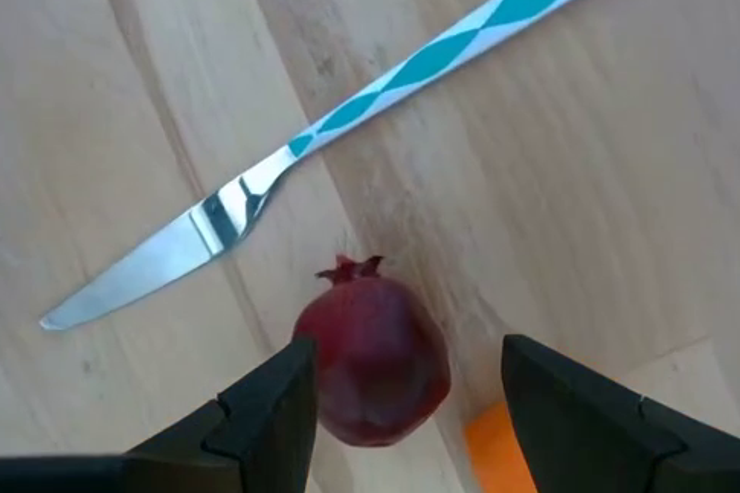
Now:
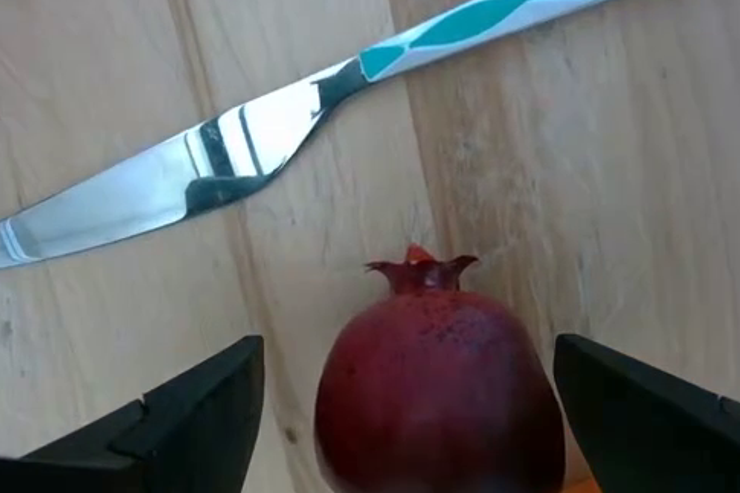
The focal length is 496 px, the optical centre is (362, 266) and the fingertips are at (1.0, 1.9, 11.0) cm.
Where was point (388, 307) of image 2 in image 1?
[329, 294]
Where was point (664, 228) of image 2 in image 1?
[509, 213]
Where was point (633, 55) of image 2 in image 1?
[463, 109]
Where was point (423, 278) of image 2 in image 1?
[351, 274]
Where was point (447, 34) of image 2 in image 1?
[338, 122]
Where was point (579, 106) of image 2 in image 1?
[435, 147]
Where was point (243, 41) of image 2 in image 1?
[215, 147]
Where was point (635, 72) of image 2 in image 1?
[466, 119]
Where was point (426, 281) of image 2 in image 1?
[353, 275]
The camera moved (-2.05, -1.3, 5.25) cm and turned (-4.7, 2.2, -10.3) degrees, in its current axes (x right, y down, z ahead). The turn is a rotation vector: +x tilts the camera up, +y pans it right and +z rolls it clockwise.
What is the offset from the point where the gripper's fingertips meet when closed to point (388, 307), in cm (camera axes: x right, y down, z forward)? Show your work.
In image 1: (329, 294)
Lens distortion: small
With the camera's turn undone = (329, 294) rotated by (4.7, -2.2, 10.3) degrees = (309, 245)
Parallax in x = 309 − 388 = -79 px
Pixels from centre = 309 − 362 = -53 px
Depth = (focal length × move right − pixels from centre × move ahead) ÷ parallax = (496 × (-2.05) − (-53) × 5.25) ÷ (-79) = (-1016.8 − (-278.25)) ÷ (-79) = -738.55 ÷ (-79) = 9.3 cm
Right of the camera = (x − centre x) × depth ÷ focal length = (388 − 362) × 9.3 ÷ 496 = 0.5 cm
Down from the camera = (y − centre y) × depth ÷ focal length = (307 − 266) × 9.3 ÷ 496 = 0.8 cm
From the fingertips = (right, down, depth) − fingertips = (0.5, 0.8, 9.3) − (1.0, 1.9, 11.0) = (-0.5, -1.1, -1.7) cm
Between the fingers? maybe
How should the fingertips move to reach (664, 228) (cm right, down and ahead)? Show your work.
In image 1: (509, 213)
Lens distortion: small
With the camera's turn undone = (509, 213) rotated by (4.7, -2.2, 10.3) degrees = (501, 198)
Parallax in x = 501 − 664 = -163 px
Pixels from centre = 501 − 362 = 139 px
Depth = (focal length × move right − pixels from centre × move ahead) ÷ parallax = (496 × (-2.05) − 139 × 5.25) ÷ (-163) = (-1016.8 − 729.75) ÷ (-163) = -1746.55 ÷ (-163) = 10.7 cm
Right of the camera = (x − centre x) × depth ÷ focal length = (664 − 362) × 10.7 ÷ 496 = 6.5 cm
Down from the camera = (y − centre y) × depth ÷ focal length = (228 − 266) × 10.7 ÷ 496 = -0.8 cm
From the fingertips = (right, down, depth) − fingertips = (6.5, -0.8, 10.7) − (1.0, 1.9, 11.0) = (5.5, -2.7, -0.3) cm
Between the fingers? no
